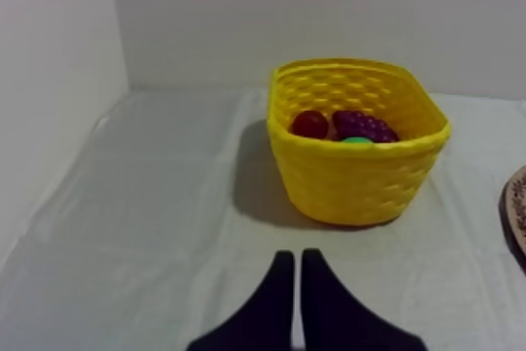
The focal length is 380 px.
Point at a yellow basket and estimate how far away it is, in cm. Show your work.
Pixel: (353, 182)
Edge pixels: (270, 138), (443, 145)
Apparent size = sqrt((443 - 270)^2 + (145 - 138)^2) = 173 px
True size ≈ 16.9 cm
Depth = focal length * true size / apparent size = 380 * 16.9 / 173 = 37.1 cm
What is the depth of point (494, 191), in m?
0.426
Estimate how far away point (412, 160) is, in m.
0.337
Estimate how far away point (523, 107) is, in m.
0.634
